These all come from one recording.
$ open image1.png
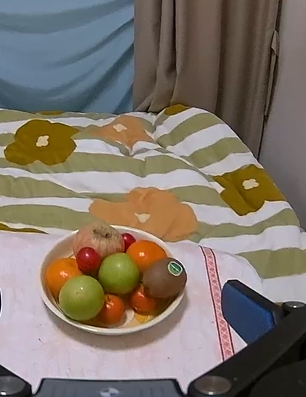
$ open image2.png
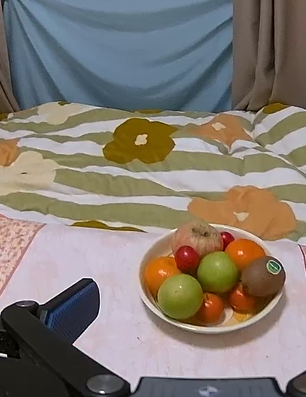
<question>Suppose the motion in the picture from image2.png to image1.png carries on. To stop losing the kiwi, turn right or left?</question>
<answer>left</answer>
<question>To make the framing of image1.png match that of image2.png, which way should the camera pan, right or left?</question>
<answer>left</answer>
